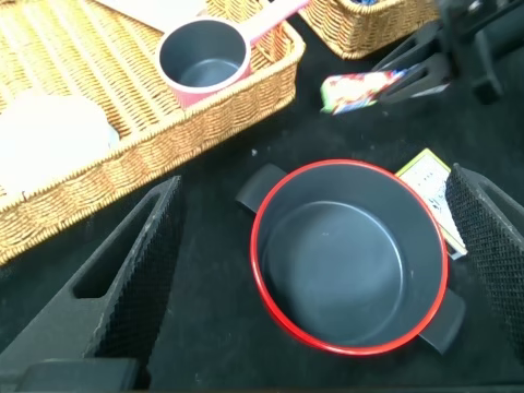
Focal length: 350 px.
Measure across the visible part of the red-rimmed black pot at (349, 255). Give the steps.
Physical span: about 14.6 cm
Edges: (342, 160), (359, 354)
Span in pixels = sqrt((359 - 342)^2 + (354 - 160)^2) = 195 px
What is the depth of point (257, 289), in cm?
30.5
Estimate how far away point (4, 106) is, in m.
0.349
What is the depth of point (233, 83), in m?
0.311
